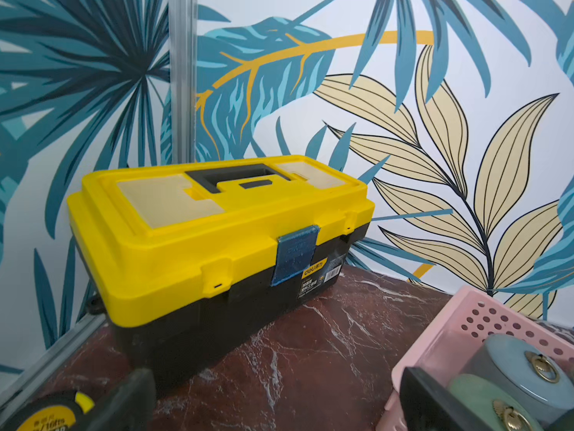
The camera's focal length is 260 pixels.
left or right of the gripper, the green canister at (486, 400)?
Confirmed: right.
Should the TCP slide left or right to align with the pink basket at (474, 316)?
For the pink basket at (474, 316), it's right.
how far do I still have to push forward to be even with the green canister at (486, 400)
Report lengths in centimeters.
8.2 cm along the approach axis.
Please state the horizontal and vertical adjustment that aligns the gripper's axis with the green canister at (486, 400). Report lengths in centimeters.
It's 19.0 cm to the right and 14.6 cm down.
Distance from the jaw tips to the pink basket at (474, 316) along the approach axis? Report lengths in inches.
Roughly 9.2 in ahead of the tips.
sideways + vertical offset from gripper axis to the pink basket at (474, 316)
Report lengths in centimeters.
To center the pink basket at (474, 316) on the tool axis, the gripper moves 30.0 cm to the right and 19.8 cm down.
